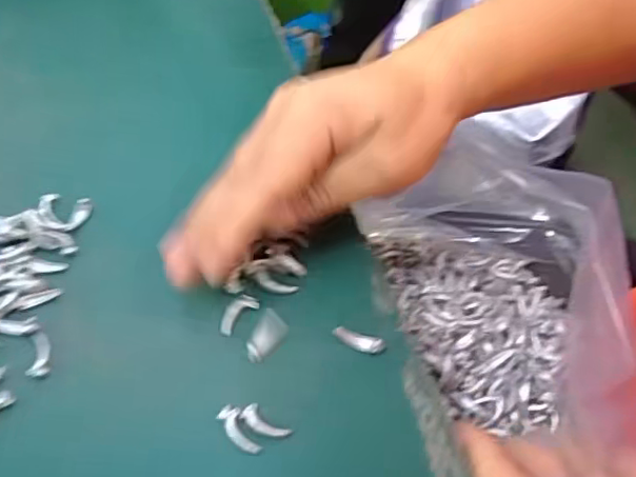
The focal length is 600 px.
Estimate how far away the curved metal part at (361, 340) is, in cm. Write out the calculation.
Opposite edges: (332, 333), (385, 348)
True span ~ 2.4 cm
Apparent span = sqrt((385 - 332)**2 + (348 - 333)**2) = 55 px
Distance from the camera = focal length * true span / apparent span = 600 * 2.4 / 55 = 26.2 cm
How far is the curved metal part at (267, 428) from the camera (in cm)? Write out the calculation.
Opposite edges: (245, 407), (287, 437)
True span ~ 2.1 cm
Apparent span = sqrt((287 - 245)**2 + (437 - 407)**2) = 52 px
Distance from the camera = focal length * true span / apparent span = 600 * 2.1 / 52 = 24.2 cm
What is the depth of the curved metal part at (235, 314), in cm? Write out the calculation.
Opposite edges: (220, 333), (255, 299)
True span ~ 2.2 cm
Apparent span = sqrt((255 - 220)**2 + (333 - 299)**2) = 49 px
Distance from the camera = focal length * true span / apparent span = 600 * 2.2 / 49 = 26.9 cm
